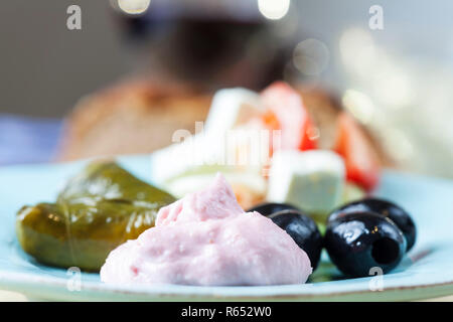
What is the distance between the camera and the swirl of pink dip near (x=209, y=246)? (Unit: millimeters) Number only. 262
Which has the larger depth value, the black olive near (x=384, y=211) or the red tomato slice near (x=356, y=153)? red tomato slice
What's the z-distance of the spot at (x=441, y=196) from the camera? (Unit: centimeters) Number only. 41.8
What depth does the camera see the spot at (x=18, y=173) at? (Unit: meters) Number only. 0.423
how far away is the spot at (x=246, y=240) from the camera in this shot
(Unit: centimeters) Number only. 26.2
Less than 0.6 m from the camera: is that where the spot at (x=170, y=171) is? Yes.
